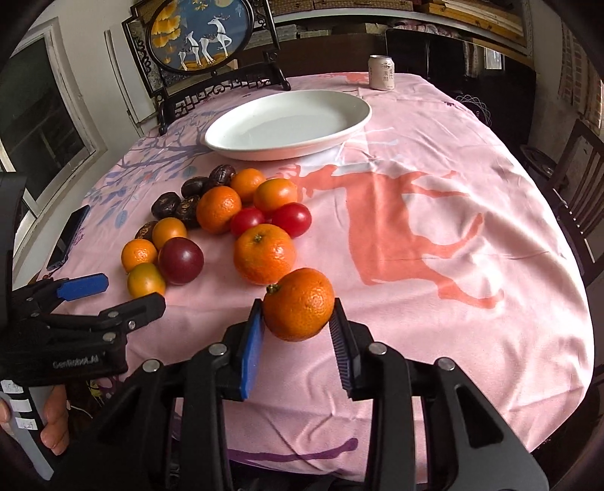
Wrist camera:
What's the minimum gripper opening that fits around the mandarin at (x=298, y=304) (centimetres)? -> Around 3.7 cm, I'd say.
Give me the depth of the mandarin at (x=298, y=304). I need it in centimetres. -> Approximately 10.0 cm.
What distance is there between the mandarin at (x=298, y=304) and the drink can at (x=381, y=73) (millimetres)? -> Estimated: 569 mm.
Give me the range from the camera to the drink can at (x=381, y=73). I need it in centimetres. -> Estimated at 41.0 cm.
